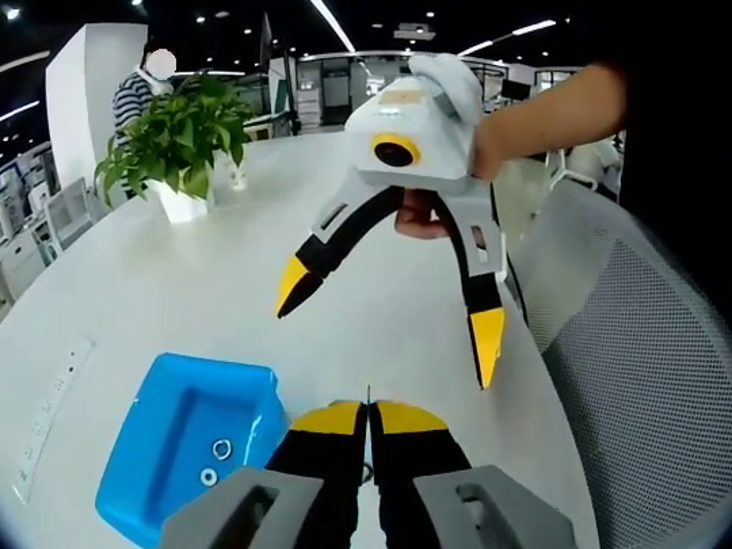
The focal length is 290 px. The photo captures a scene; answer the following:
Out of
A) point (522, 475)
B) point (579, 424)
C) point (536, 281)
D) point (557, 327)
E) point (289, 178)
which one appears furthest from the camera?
point (289, 178)

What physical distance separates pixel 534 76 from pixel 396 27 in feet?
10.33

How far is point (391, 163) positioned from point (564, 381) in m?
0.28

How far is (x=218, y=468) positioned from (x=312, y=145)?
1.30 m

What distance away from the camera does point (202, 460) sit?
170 millimetres

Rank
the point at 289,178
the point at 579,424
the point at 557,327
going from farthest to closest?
the point at 289,178 → the point at 557,327 → the point at 579,424

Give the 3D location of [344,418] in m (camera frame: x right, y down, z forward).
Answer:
(-0.008, 0.052, 0.093)

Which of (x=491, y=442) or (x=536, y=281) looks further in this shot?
(x=536, y=281)

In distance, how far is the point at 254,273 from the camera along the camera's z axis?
1.286ft

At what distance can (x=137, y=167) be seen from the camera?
1.355 feet

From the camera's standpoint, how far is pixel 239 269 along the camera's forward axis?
401 millimetres

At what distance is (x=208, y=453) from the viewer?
176 millimetres

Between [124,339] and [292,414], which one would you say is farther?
[124,339]

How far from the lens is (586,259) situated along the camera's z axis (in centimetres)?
25.0

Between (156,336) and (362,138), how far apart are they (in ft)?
1.10

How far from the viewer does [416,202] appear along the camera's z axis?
20.6 cm

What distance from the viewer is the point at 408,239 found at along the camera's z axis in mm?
453

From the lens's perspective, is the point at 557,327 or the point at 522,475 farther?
the point at 557,327

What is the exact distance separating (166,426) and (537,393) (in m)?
0.34

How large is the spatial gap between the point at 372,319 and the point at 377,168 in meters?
0.18

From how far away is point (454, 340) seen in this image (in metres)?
0.28

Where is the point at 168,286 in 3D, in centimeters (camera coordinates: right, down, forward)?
(-30.7, 2.0, 36.9)

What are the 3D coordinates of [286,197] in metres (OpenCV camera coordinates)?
(-0.187, -0.182, 0.641)
